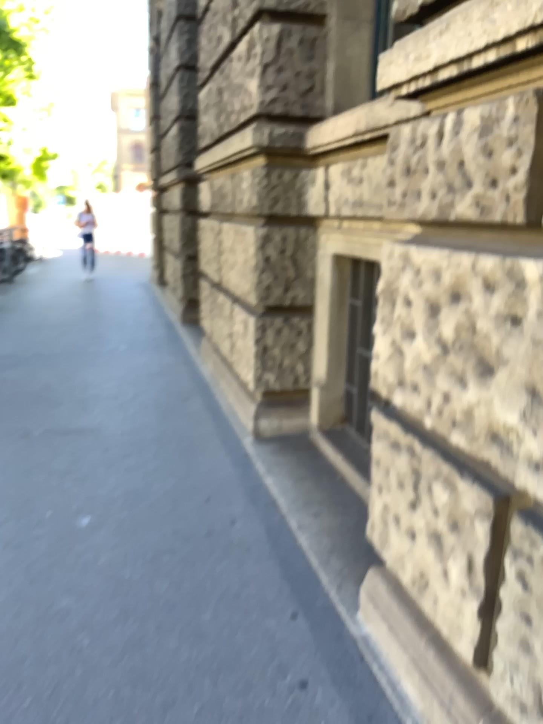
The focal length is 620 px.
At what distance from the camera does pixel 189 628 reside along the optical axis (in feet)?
6.76

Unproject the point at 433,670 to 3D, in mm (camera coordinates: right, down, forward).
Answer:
(416, 807, 1600)

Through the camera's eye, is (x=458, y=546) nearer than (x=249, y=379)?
Yes

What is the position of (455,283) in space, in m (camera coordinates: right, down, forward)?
(0.42, -0.18, 1.40)

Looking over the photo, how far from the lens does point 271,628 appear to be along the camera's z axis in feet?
6.74

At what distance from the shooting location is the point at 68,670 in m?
1.88

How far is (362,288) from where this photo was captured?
3.27m

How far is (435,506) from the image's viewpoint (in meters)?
1.54

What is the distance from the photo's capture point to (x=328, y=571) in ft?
7.68

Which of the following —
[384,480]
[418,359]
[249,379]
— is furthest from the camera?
[249,379]

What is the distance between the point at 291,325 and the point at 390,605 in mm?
1996

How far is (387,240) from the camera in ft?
8.22

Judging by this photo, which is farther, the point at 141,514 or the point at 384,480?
the point at 141,514

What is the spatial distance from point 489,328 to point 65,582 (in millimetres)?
1839

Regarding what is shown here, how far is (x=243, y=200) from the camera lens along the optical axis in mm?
3807

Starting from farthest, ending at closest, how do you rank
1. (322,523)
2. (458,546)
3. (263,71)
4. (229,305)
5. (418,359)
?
(229,305) > (263,71) > (322,523) > (418,359) > (458,546)

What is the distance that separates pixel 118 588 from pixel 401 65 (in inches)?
77.2

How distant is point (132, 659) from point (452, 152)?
172 centimetres

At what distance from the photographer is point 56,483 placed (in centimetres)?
315

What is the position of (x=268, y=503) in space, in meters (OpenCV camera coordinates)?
(-0.02, 0.68, 2.93)

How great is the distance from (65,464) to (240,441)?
1004 mm

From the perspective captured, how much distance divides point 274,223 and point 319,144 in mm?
527
